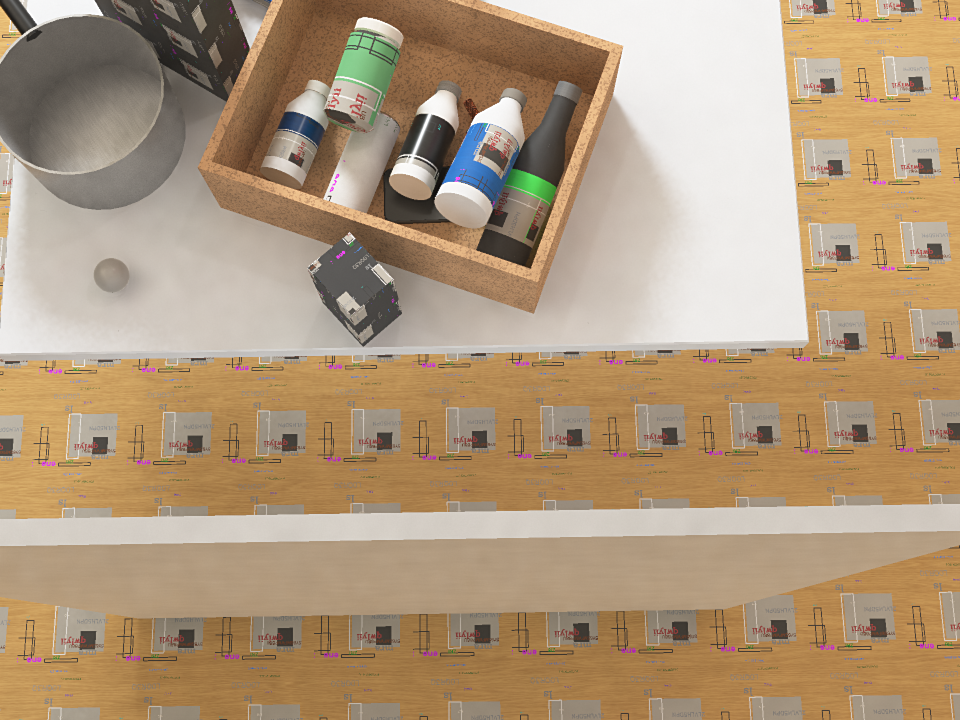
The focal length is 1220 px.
Is the ball @ x=111, y=275 less than 3 ft away from where the picture was taken?
=> No.
Report the depth value at the bottle @ x=427, y=143.
=> The bottle @ x=427, y=143 has a depth from the camera of 4.7 ft.
Checking: how far is the spot at pixel x=271, y=59 from my camera right now?
=> Relative to the camera, the spot at pixel x=271, y=59 sits at a depth of 4.7 ft.
The ball @ x=111, y=275 to the box @ x=356, y=289, how far?
=> The distance separating the ball @ x=111, y=275 and the box @ x=356, y=289 is roughly 1.0 ft.
Taking 11 ft as the threshold, is the can @ x=363, y=165 beyond it from the camera?
=> No.
Give me the range from the camera to the spot at pixel x=357, y=646.
=> The spot at pixel x=357, y=646 sits 6.6 ft from the camera.
